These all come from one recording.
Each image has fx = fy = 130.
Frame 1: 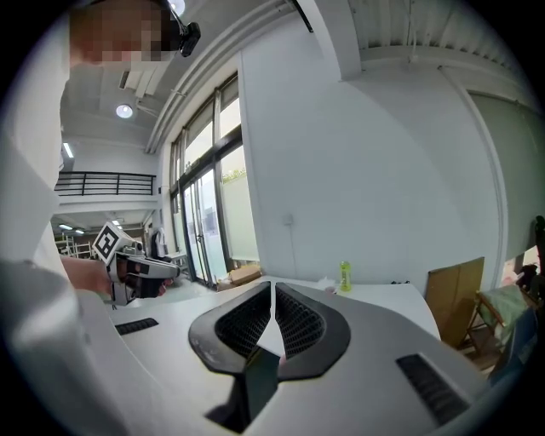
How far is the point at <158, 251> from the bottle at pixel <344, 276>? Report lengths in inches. About 149.6 in.
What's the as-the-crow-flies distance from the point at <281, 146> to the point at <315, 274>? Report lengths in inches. roughly 44.2 in
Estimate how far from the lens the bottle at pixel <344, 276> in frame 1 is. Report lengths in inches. Close to 25.8 in.
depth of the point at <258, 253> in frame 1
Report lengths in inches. The depth is 48.2 in.
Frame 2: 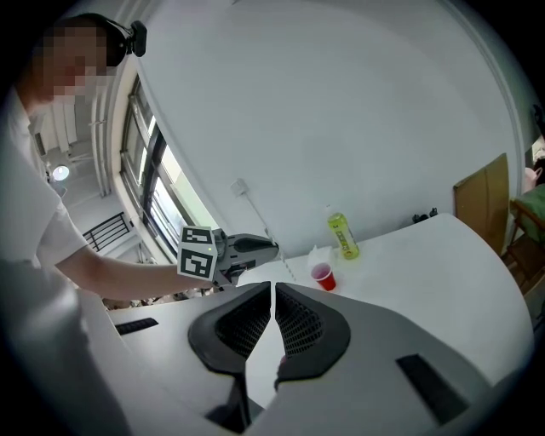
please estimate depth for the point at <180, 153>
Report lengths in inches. Maybe 30.7 in.
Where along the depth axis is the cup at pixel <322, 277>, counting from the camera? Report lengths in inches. About 14.6 in from the camera.
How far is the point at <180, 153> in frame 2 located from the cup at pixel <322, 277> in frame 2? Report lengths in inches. It comes to 45.5 in.
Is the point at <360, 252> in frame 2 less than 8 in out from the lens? no
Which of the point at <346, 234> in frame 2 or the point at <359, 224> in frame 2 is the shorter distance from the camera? The closer one is the point at <346, 234> in frame 2.
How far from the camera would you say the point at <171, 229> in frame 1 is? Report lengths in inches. It's roughly 117.3 in from the lens.
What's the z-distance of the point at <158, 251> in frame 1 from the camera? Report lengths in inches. The depth is 100.3 in.
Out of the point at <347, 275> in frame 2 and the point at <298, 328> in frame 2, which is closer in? It's the point at <298, 328> in frame 2.
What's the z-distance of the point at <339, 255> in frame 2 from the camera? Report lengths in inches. 19.0 in from the camera.
